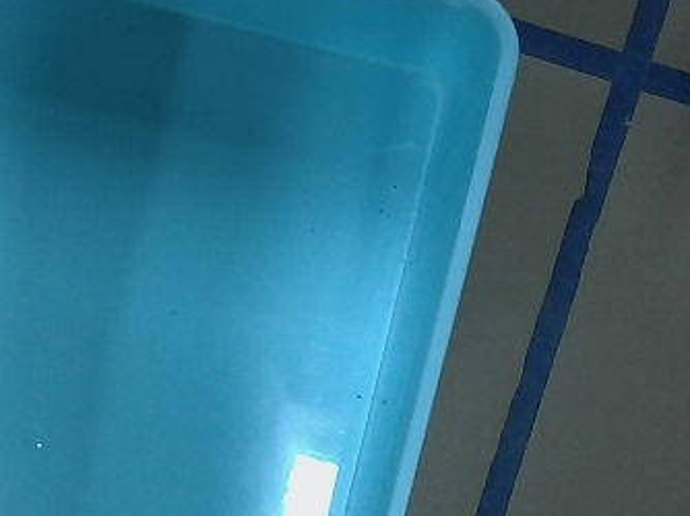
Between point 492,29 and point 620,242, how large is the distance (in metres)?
0.124

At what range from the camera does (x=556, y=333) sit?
33.1cm

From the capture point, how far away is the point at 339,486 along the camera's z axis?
1.109 feet

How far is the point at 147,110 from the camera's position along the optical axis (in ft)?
1.080

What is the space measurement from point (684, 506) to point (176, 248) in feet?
0.666

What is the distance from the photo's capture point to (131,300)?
1.099 ft

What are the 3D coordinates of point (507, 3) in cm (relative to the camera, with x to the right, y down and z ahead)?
(5.5, -8.5, 32.2)

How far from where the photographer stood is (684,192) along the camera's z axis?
0.324 meters

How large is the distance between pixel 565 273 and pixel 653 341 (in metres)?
0.040

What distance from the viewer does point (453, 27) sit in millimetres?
253

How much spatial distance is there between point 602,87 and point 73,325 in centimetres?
19.8

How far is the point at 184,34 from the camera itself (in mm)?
326

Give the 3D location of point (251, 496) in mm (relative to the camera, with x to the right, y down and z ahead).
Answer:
(-33, 85, 339)

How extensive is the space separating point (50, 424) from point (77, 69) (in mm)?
121

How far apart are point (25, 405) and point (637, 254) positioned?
219 millimetres

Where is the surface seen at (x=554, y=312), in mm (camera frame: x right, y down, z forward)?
(74, 19, 331)

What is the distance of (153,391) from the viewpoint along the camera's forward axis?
1.107ft

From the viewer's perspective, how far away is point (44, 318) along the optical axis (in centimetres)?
33.7
